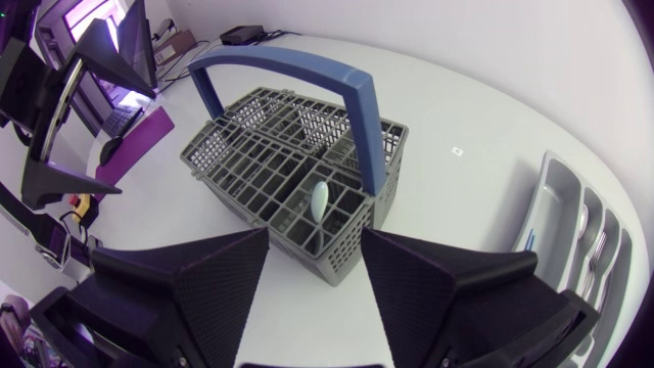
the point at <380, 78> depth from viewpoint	47.6 centimeters
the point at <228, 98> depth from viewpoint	55.6 centimeters
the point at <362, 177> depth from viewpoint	15.8 centimeters
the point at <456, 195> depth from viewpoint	27.4 centimeters
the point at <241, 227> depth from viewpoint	31.0 centimeters
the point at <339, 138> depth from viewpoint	20.5 centimeters
